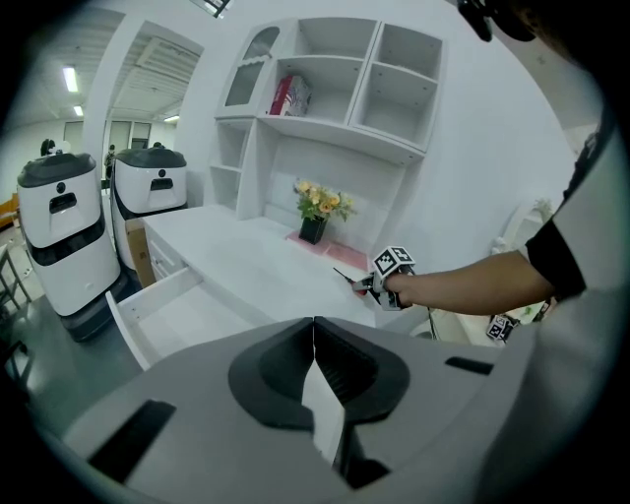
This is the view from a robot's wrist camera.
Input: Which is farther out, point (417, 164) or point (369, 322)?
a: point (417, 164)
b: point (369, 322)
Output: a
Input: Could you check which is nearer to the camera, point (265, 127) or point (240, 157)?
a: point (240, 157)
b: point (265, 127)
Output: b
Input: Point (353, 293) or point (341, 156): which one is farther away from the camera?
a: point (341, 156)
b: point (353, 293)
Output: a
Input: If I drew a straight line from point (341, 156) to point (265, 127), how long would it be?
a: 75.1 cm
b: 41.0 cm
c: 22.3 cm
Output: b
